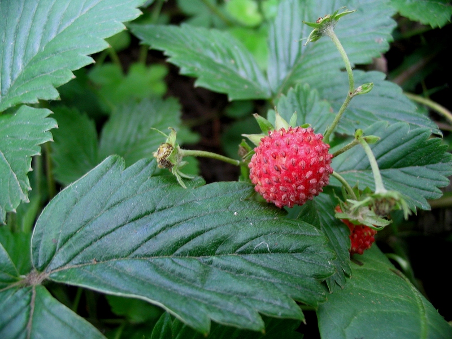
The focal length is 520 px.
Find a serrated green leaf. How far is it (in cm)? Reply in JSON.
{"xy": [181, 247], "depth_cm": 8.6}
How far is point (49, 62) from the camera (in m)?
0.104
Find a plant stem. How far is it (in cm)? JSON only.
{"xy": [351, 82], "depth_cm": 8.4}
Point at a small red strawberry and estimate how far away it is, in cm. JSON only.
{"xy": [290, 166], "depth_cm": 8.3}
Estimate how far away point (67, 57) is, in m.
0.103
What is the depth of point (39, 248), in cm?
8.9
